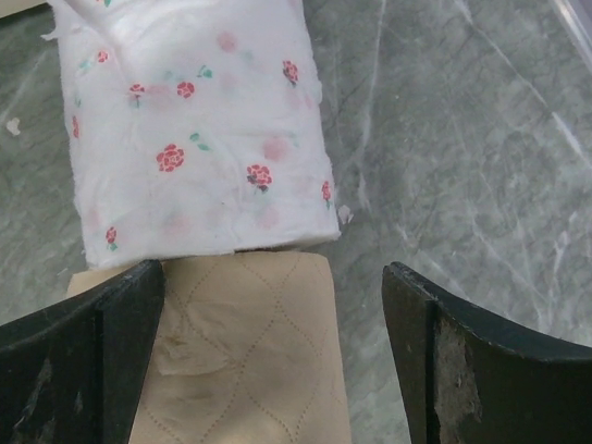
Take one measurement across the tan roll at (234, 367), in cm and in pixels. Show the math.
True size ≈ 6.9 cm
Edge pixels: (149, 367), (341, 367)
Size in pixels = 341 - 149 = 192 px
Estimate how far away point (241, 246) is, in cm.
14.5
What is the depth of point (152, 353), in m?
0.137
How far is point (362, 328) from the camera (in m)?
0.247
